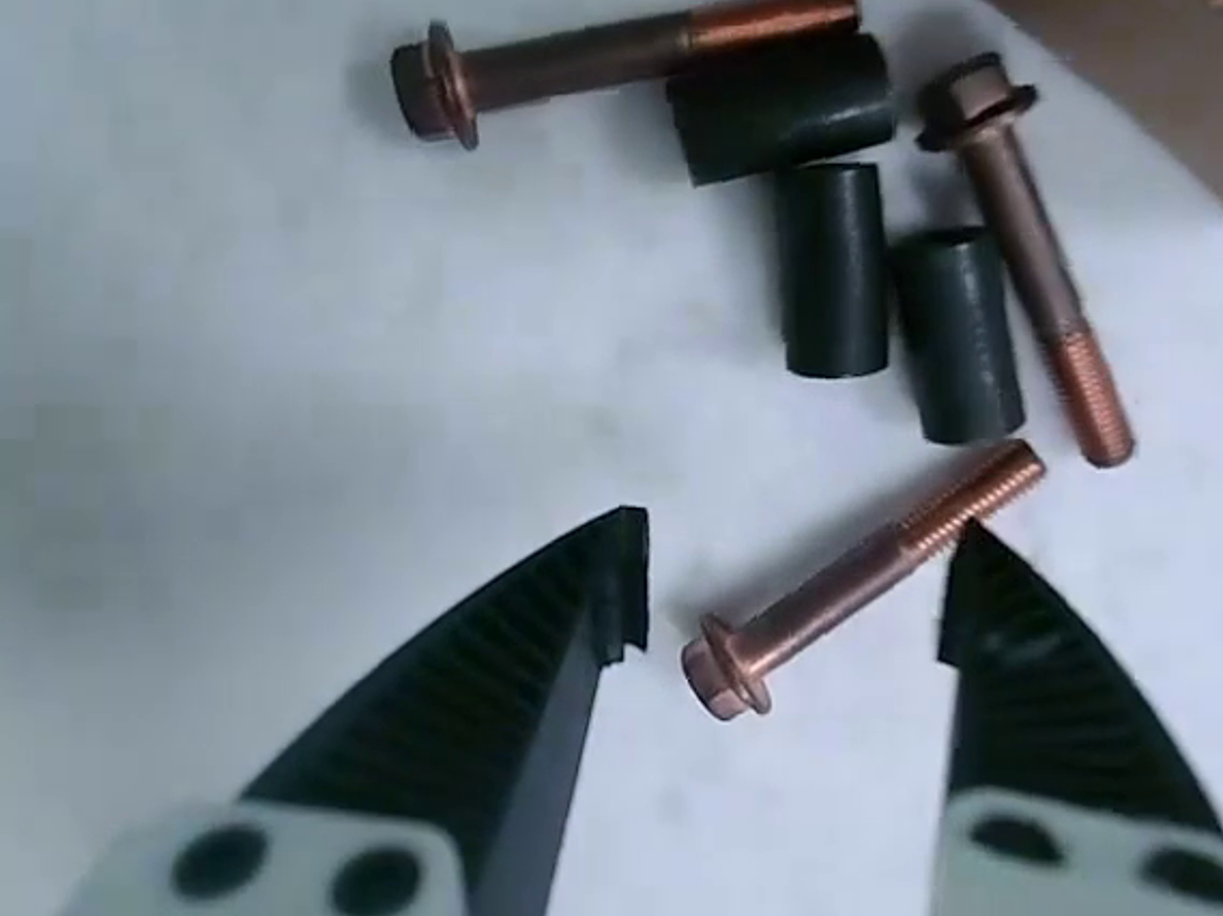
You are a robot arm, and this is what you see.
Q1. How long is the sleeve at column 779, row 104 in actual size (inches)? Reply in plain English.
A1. A ruler laid along the sleeve at column 779, row 104 would read about 1.3 inches.

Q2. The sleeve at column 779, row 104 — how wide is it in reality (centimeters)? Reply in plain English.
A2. The width of the sleeve at column 779, row 104 is 2.0 centimeters.

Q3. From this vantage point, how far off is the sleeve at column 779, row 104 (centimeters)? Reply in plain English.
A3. The sleeve at column 779, row 104 has a depth from the camera of 14.9 centimeters.

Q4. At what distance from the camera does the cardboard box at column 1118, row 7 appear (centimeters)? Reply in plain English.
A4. The cardboard box at column 1118, row 7 is at a depth of 12.7 centimeters.

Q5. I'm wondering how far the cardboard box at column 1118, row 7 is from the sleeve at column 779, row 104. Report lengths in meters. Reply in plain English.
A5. Straight-line distance, the sleeve at column 779, row 104 to the cardboard box at column 1118, row 7: 0.048 meters.

